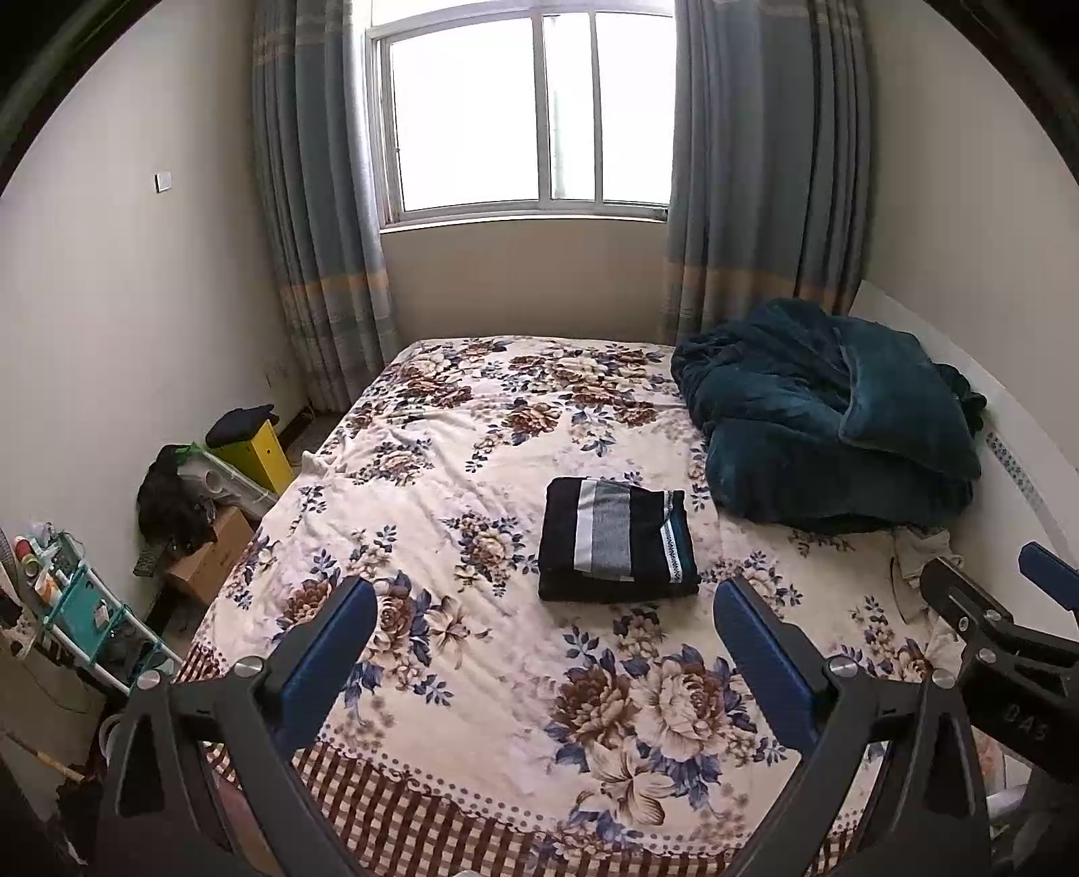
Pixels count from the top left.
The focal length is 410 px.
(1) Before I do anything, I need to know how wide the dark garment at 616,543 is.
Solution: 29.1 centimetres
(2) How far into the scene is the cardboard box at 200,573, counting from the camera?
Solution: 108.9 centimetres
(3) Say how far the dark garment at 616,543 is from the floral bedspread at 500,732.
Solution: 40.1 centimetres
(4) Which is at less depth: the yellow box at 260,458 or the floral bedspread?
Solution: The floral bedspread
